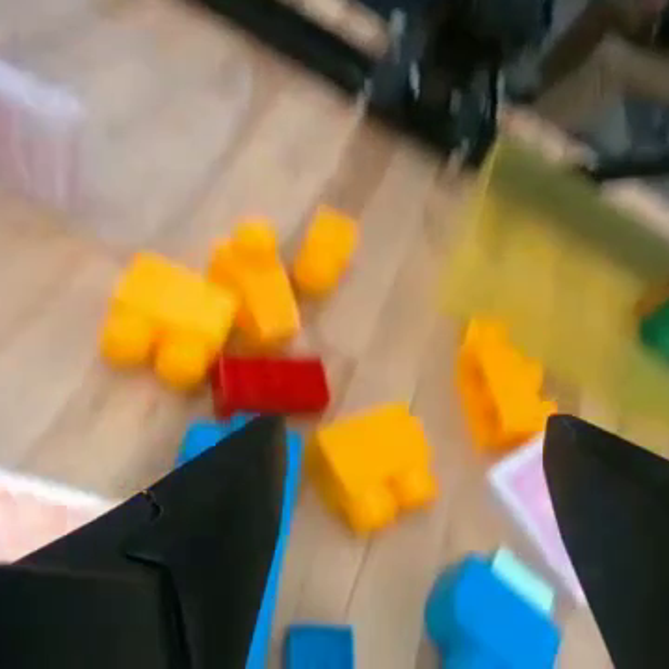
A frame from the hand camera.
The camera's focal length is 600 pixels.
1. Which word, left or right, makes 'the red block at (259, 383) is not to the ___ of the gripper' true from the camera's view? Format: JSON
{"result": "right"}
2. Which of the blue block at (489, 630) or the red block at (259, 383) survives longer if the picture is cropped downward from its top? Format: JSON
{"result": "the blue block"}
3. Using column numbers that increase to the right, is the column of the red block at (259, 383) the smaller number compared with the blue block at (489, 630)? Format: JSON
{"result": "yes"}
